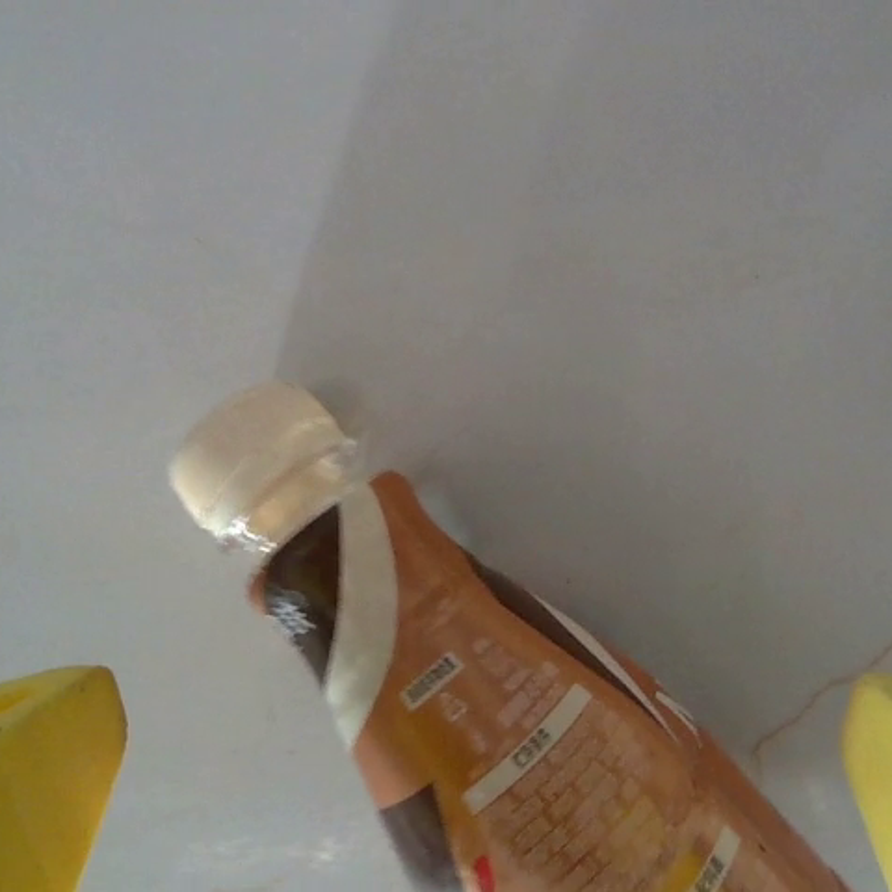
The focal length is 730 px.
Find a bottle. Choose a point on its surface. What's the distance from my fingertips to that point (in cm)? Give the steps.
Where the fingertips would meet: at (484, 707), depth ≈ 9.4 cm
Bottle: at (528, 762), depth ≈ 11.2 cm
Ahead = object depth − fingertip depth = 11.2 − 9.4 = 1.8 cm
Right of the fingertips ≈ 0.7 cm
Down from the fingertips ≈ 1.5 cm
Straight-line distance = √(ahead² + right² + down²) = √(1.8² + 0.7² + 1.5²) = 2.4 cm
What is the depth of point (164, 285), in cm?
16.1
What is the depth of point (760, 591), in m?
0.15
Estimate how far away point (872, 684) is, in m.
0.09
